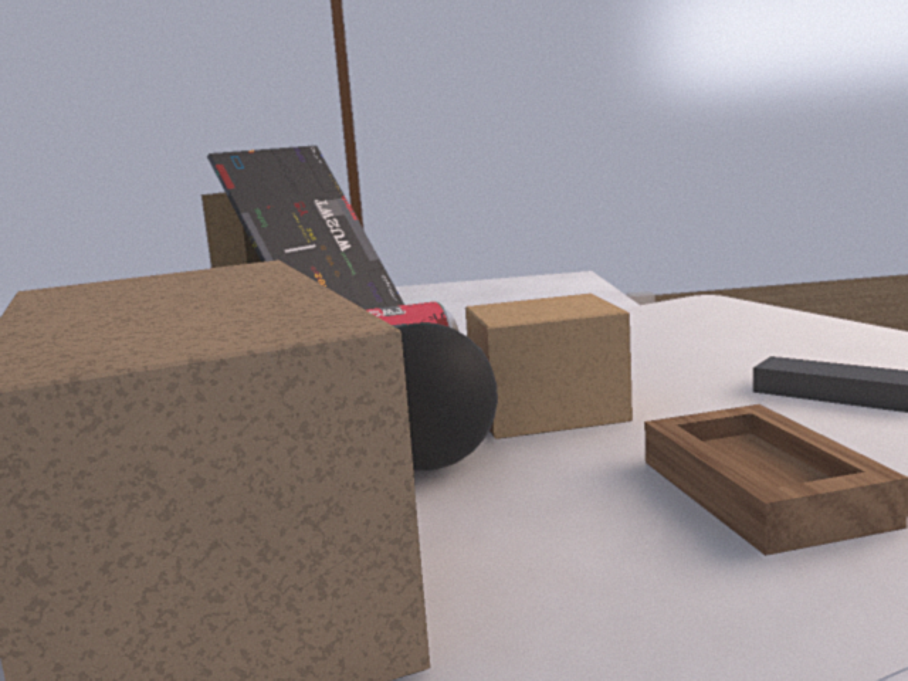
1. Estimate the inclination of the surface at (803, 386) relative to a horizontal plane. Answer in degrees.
90 degrees
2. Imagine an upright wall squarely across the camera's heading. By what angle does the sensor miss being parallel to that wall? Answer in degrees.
13 degrees
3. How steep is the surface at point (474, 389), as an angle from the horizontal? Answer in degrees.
76 degrees
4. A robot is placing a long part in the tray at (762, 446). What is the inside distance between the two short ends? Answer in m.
0.062 m
